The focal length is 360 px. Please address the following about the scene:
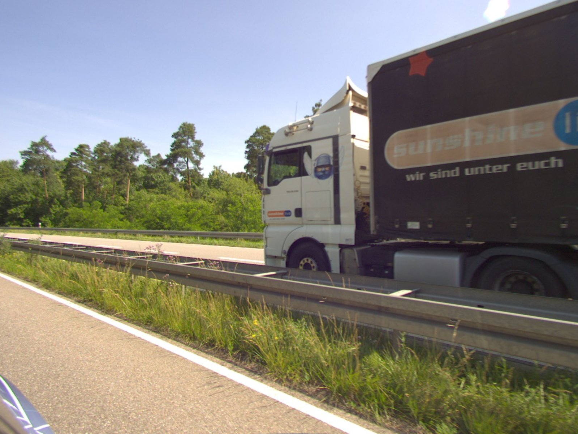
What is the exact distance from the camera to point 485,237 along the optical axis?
477cm

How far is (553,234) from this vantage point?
428 cm

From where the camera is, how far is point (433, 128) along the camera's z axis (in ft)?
17.4

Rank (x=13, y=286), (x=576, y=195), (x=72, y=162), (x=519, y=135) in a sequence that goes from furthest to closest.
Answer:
(x=72, y=162) → (x=13, y=286) → (x=519, y=135) → (x=576, y=195)

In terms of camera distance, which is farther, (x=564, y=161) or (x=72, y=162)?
(x=72, y=162)

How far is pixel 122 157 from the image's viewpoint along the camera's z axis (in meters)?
66.5

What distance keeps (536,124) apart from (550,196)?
2.85 ft

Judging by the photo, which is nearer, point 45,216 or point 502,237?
point 502,237

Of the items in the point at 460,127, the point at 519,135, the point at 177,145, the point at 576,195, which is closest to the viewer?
the point at 576,195

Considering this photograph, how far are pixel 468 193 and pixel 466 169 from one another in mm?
973

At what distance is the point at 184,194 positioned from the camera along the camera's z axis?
170 feet

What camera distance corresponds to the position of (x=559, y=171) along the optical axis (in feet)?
13.8

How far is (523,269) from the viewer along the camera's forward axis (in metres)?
4.54

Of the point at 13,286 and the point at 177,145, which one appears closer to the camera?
the point at 13,286

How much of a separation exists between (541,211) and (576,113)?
1.15m

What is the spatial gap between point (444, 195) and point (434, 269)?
1.09 m

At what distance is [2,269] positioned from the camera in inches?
455

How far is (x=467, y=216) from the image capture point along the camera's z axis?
215 inches

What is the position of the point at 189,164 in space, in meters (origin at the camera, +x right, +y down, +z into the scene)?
(-15.20, -7.83, 55.73)

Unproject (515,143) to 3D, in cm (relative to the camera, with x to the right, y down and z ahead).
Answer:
(289, -91, 452)

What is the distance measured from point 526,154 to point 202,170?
5629cm

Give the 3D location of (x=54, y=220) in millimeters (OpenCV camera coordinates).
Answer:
(-46032, 684, 72091)

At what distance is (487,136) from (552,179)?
95 centimetres
